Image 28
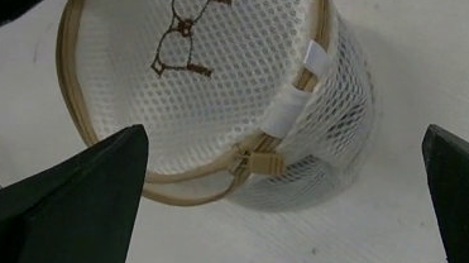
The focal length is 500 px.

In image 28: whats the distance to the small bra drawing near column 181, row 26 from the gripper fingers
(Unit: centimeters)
The small bra drawing near column 181, row 26 is 11.8 cm away.

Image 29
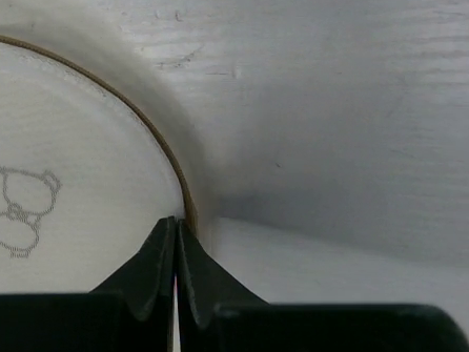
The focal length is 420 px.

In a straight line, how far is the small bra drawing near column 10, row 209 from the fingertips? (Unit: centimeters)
Looks like 7.2 cm.

